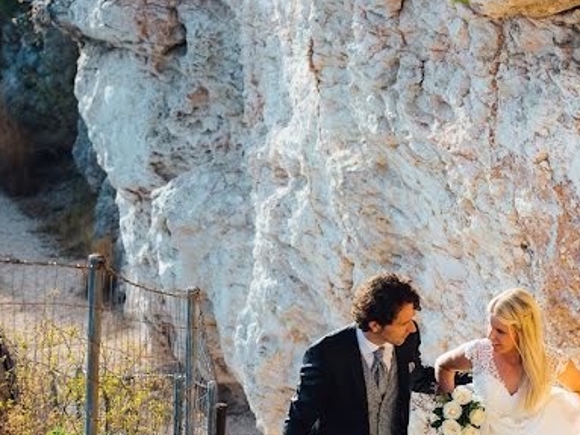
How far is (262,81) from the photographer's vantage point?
11468 millimetres

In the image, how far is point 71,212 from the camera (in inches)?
643

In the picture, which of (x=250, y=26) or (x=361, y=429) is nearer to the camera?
(x=361, y=429)

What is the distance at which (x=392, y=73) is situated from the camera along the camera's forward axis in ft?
28.9

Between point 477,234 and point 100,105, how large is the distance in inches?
255

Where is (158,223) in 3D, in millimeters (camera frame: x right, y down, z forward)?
(-1212, 56, 12751)

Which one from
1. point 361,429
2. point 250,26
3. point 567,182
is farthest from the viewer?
point 250,26

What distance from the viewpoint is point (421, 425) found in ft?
30.9

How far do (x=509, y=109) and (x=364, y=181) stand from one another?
67.6 inches

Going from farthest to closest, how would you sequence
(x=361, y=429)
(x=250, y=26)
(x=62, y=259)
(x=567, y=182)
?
1. (x=62, y=259)
2. (x=250, y=26)
3. (x=567, y=182)
4. (x=361, y=429)

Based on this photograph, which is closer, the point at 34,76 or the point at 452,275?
the point at 452,275

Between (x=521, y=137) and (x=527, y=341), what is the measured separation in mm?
2022

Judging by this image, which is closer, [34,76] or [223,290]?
[223,290]

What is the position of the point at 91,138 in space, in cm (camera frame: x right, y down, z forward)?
(-201, -80, 1407)

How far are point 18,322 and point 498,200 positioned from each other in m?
5.80

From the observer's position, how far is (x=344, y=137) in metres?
9.46

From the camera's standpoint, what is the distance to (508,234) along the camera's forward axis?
795 centimetres

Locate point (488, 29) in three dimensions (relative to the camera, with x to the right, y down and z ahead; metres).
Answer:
(1.11, -1.05, 7.86)

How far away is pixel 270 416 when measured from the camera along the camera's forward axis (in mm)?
11342

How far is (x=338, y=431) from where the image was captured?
20.0ft

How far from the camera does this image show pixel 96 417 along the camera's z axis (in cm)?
474

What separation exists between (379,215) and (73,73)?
859 cm

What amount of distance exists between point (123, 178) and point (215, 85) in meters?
1.46
